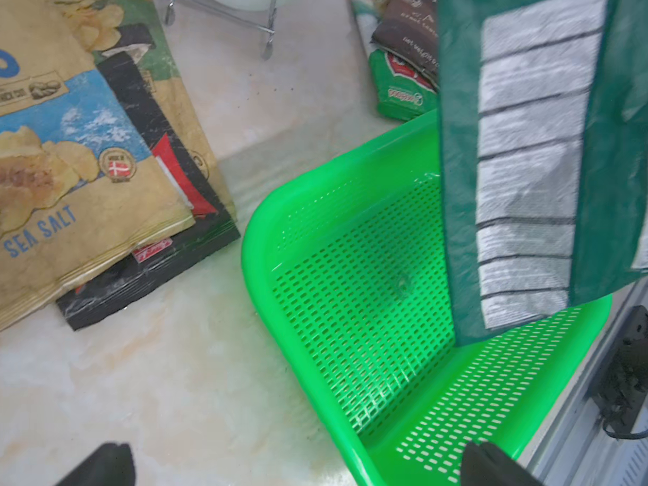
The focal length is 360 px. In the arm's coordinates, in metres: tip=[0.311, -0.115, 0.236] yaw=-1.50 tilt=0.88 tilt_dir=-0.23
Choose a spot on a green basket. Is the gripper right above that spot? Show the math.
Green basket: pixel (343, 243)
Spot straight below the gripper: (194, 413)
Gap right in the image ≈ 0.144 m
Gap up in the image ≈ 0.155 m
Image right, in the arm's axes = (cos(yaw), sin(yaw)) = (cos(-1.50), sin(-1.50)) = (0.071, -0.997)
Image up, in the arm's axes = (-sin(yaw), cos(yaw)) = (0.997, 0.071)
Move = gap right × image right + gap up × image up = 0.144 × (0.071, -0.997) + 0.155 × (0.997, 0.071) = (0.165, -0.133) m
New position = tip + move = (0.311, -0.115) + (0.165, -0.133) = (0.476, -0.248) m
Distance to move = √(0.165² + (-0.133)²) = 0.212 m
Lined up (within 0.02 m)? 0.212 ≥ 0.02, so no
